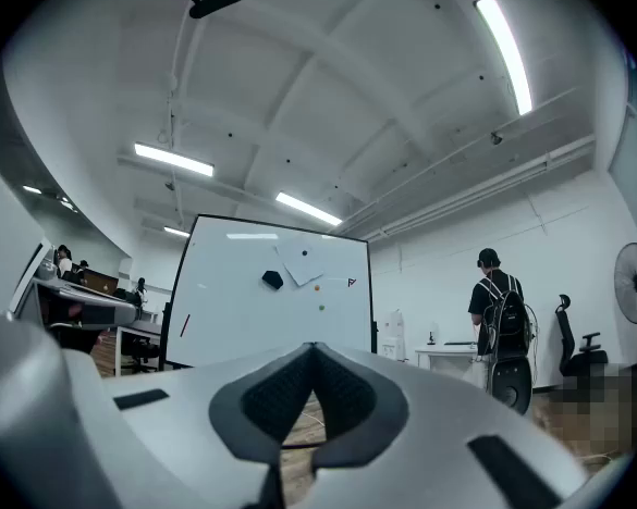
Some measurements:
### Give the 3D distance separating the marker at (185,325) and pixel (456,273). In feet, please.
10.9

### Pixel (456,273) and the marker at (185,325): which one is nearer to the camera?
marker at (185,325)

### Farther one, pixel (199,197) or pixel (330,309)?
pixel (199,197)

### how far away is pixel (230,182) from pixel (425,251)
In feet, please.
13.7

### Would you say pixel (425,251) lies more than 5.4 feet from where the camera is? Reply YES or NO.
YES

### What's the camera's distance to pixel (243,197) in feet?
11.2

